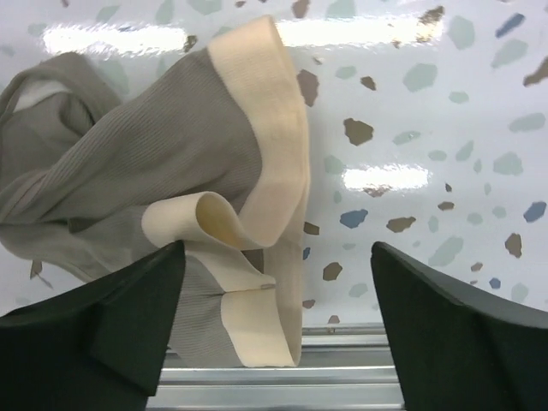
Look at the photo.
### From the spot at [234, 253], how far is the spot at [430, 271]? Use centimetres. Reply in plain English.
The Euclidean distance from the spot at [234, 253] to the spot at [430, 271] measures 9.8 centimetres.

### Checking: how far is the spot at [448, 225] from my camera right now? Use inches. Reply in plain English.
From where the picture was taken, the spot at [448, 225] is about 8.9 inches away.

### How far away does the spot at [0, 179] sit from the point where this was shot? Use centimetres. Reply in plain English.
The spot at [0, 179] sits 19.2 centimetres from the camera.

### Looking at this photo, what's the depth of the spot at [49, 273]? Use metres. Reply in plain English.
In this image, the depth of the spot at [49, 273] is roughly 0.243 metres.

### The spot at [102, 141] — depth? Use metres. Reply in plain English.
In this image, the depth of the spot at [102, 141] is roughly 0.170 metres.

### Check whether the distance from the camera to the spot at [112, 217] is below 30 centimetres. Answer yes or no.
Yes

